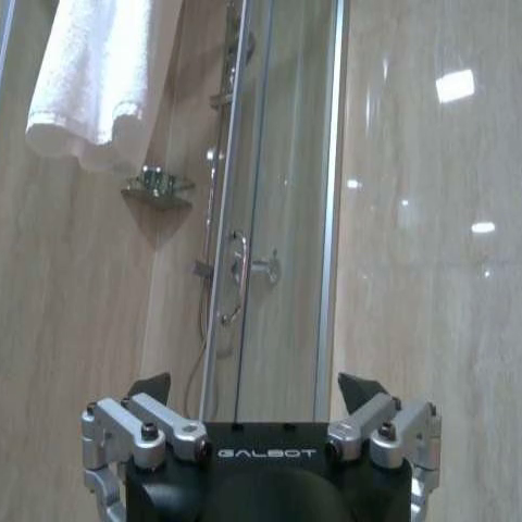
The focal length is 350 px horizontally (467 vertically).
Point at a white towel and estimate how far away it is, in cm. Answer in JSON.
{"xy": [99, 86], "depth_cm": 58.2}
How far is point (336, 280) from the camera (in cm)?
103.2
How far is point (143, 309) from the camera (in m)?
1.572
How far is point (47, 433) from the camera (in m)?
1.258
